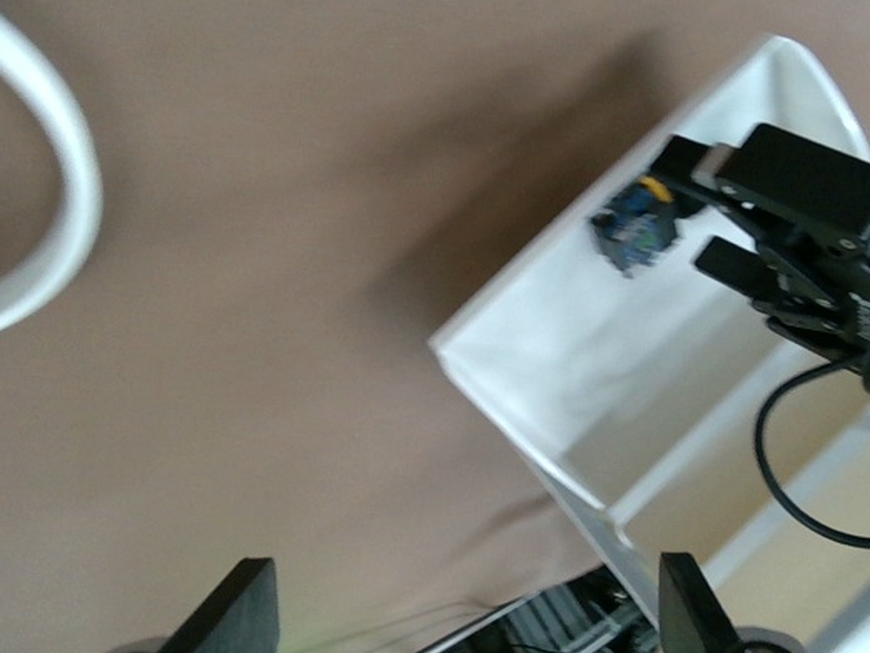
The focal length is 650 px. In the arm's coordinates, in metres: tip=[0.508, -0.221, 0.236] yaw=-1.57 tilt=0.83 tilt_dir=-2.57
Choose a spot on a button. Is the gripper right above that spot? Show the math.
Button: pixel (640, 222)
Spot straight below the gripper: (236, 163)
Error right in the image ≈ 0.178 m
Error up in the image ≈ -0.043 m
Image right, in the arm's axes = (cos(yaw), sin(yaw)) = (cos(-1.57), sin(-1.57)) = (0.001, -1.000)
Image up, in the arm's axes = (-sin(yaw), cos(yaw)) = (1.000, 0.001)
Move = error right · image right + error up · image up = 0.178 · (0.001, -1.000) + (-0.043) · (1.000, 0.001) = (-0.043, -0.178) m
Goal = tip + move = (0.508, -0.221) + (-0.043, -0.178) = (0.465, -0.399) m
Distance to move = √((-0.043)² + (-0.178)²) = 0.183 m
Lined up (within 0.02 m)? 0.183 ≥ 0.02, so no
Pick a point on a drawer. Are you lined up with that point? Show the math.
Drawer: pixel (523, 333)
Spot straight below the gripper: (236, 163)
Error right in the image ≈ 0.119 m
Error up in the image ≈ -0.115 m
Image right, in the arm's axes = (cos(yaw), sin(yaw)) = (cos(-1.57), sin(-1.57)) = (0.001, -1.000)
Image up, in the arm's axes = (-sin(yaw), cos(yaw)) = (1.000, 0.001)
Move = error right · image right + error up · image up = 0.119 · (0.001, -1.000) + (-0.115) · (1.000, 0.001) = (-0.115, -0.119) m
Goal = tip + move = (0.508, -0.221) + (-0.115, -0.119) = (0.393, -0.340) m
Distance to move = √((-0.115)² + (-0.119)²) = 0.165 m
Lined up (within 0.02 m)? 0.165 ≥ 0.02, so no
